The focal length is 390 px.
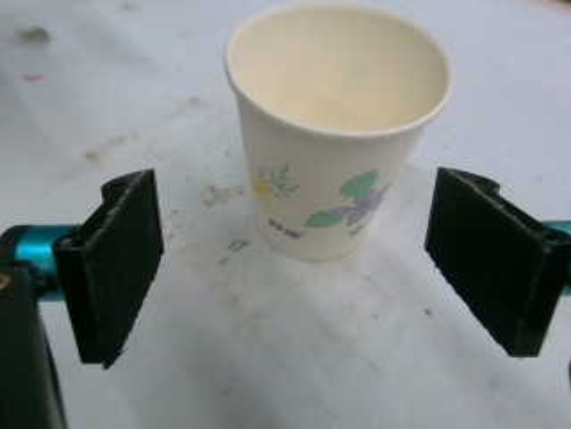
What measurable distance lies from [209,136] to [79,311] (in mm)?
159

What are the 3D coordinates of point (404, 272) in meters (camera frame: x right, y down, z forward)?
(0.050, 0.025, 0.169)

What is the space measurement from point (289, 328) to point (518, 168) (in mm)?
152

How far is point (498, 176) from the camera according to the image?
207mm

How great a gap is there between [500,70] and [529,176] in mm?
101

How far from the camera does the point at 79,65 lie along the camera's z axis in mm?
252

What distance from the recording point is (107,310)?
7.2 cm

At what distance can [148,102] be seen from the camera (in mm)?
231

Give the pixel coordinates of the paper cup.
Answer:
[336,126]

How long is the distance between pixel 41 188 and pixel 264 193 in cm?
12.2

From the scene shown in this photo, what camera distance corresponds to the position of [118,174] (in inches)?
7.65

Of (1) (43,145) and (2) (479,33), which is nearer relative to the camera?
(1) (43,145)

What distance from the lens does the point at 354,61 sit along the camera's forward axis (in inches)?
5.83

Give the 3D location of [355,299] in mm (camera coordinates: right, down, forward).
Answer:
(28, 34, 160)

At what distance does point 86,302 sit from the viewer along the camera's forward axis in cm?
6.7

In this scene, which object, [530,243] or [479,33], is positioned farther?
[479,33]

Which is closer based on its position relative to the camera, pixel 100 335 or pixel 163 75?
pixel 100 335

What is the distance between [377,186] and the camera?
12.9cm
